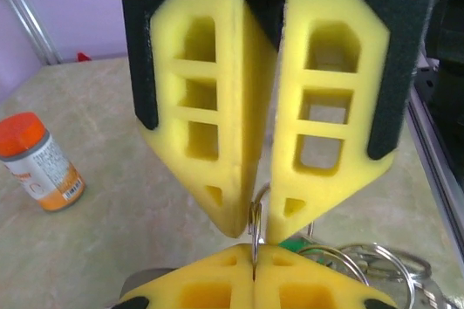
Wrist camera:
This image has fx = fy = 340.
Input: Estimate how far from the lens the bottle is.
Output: About 14.0 inches.
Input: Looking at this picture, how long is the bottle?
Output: About 4.5 inches.
